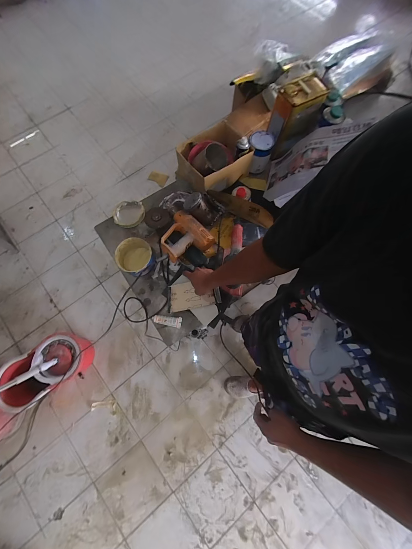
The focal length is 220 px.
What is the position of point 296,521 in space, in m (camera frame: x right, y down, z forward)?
(0.457, 1.252, 1.100)

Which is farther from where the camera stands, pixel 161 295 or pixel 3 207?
pixel 3 207

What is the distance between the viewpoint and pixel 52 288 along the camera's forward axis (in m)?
1.443

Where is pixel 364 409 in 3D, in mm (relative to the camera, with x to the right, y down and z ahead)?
(199, 169, 272)

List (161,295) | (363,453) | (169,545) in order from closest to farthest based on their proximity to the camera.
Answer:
(363,453) → (161,295) → (169,545)

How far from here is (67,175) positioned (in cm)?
170.1

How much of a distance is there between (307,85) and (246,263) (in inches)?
30.83

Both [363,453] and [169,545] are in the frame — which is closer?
[363,453]

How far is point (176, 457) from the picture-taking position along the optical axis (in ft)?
3.822

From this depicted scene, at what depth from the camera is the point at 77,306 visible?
139.7cm

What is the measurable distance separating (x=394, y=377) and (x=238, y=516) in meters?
1.404

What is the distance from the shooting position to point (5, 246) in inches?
59.93

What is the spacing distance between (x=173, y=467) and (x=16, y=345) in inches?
46.22

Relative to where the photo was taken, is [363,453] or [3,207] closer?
[363,453]

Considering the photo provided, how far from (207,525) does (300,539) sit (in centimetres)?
46.3

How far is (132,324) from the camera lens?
1.342 meters

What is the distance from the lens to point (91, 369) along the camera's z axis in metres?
1.283

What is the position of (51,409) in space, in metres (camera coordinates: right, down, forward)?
(-0.879, 0.764, 1.231)

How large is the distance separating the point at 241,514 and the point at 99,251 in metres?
1.688

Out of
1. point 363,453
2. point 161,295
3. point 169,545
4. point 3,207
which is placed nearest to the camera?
point 363,453

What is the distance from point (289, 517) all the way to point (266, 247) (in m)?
1.482

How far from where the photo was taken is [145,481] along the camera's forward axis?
113.3cm

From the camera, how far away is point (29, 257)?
150.9 centimetres
